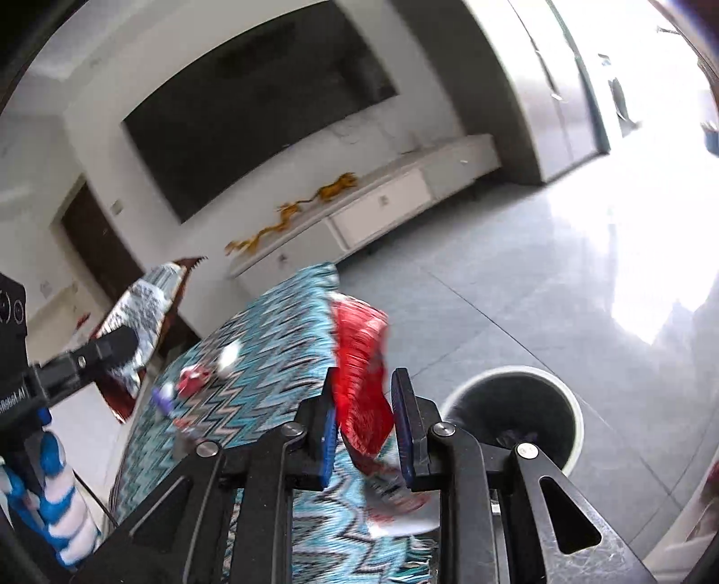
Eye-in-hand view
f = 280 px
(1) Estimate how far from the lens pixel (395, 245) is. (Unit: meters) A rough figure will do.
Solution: Roughly 1.59 m.
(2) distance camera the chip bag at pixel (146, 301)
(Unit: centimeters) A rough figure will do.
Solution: Roughly 11 cm.
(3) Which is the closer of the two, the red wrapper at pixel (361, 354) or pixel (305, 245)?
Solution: The red wrapper at pixel (361, 354).
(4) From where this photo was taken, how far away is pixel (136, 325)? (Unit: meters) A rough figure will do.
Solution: Roughly 0.11 m.
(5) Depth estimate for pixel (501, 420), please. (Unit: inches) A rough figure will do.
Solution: Roughly 18 in.
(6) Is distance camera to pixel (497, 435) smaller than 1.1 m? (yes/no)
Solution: Yes.
